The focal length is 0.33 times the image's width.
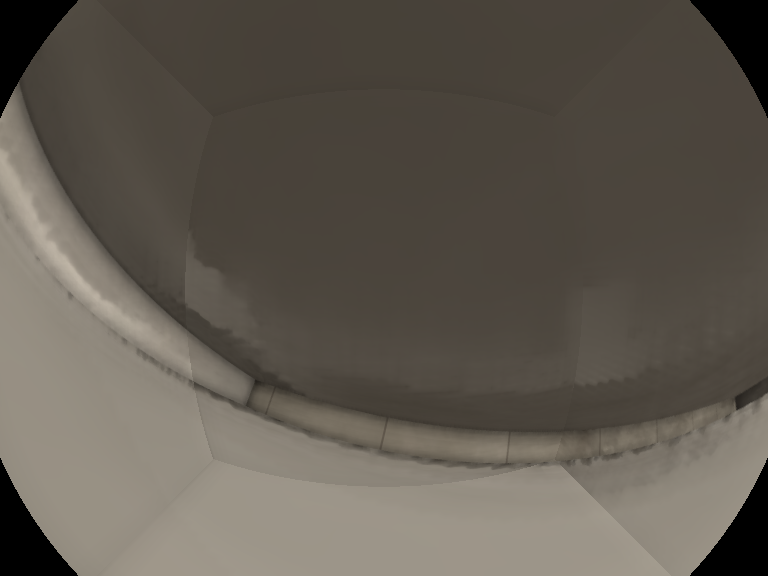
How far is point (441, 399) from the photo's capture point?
42.8 cm

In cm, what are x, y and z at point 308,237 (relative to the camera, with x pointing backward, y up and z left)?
(-15.5, 3.2, 4.8)

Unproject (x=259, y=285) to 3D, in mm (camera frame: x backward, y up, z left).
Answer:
(-223, 2, 120)

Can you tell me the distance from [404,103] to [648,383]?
0.535m

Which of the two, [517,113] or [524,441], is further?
[524,441]

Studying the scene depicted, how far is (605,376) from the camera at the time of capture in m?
0.238

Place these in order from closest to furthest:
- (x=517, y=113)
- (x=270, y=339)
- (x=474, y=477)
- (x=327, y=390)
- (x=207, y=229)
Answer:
(x=517, y=113) < (x=474, y=477) < (x=207, y=229) < (x=270, y=339) < (x=327, y=390)

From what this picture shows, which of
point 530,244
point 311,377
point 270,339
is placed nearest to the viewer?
point 530,244

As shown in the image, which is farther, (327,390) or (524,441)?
(524,441)

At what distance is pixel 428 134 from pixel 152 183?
8.48 inches

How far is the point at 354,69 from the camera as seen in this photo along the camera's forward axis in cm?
7.1

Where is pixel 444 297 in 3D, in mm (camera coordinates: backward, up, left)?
(-176, -7, -43)

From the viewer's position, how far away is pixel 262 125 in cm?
9.5

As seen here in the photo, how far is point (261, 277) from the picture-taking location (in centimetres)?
21.0

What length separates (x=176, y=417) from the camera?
0.053 metres

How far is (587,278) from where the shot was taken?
0.125m

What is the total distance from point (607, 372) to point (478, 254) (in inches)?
11.33

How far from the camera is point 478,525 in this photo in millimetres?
33

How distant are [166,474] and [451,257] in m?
0.149

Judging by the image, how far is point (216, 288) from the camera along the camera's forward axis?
25.8 centimetres

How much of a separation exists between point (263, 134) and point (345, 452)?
26.4 cm

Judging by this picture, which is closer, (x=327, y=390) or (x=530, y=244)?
(x=530, y=244)

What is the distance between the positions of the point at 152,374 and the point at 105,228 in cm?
33.2
